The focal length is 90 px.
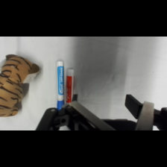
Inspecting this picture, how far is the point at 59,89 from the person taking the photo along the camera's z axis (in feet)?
0.719

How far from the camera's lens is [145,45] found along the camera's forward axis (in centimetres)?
22.6

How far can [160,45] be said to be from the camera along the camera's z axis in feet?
0.750

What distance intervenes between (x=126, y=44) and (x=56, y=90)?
8.19 inches

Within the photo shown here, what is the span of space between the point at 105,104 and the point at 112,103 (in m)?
0.020

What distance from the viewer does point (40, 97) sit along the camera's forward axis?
0.734 feet

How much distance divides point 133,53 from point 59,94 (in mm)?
212

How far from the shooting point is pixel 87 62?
221mm

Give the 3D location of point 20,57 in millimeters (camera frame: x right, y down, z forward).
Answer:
(-128, -54, 182)

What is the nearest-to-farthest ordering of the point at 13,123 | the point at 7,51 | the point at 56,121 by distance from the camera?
the point at 56,121
the point at 7,51
the point at 13,123

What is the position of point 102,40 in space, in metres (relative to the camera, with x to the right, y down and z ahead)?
(0.045, -0.107, 0.218)

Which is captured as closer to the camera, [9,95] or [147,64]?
[9,95]

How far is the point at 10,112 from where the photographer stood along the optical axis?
0.196 metres

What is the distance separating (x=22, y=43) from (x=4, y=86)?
0.106 metres

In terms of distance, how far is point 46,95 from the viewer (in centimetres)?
22.4

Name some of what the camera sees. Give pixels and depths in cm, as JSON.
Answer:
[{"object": "blue pen", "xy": [60, 85], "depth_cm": 21.8}, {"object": "striped tiger plush toy", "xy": [13, 86], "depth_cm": 17.2}, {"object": "red pen", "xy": [69, 85], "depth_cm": 22.0}]

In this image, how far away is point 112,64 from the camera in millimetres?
226

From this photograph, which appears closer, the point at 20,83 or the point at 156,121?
the point at 156,121
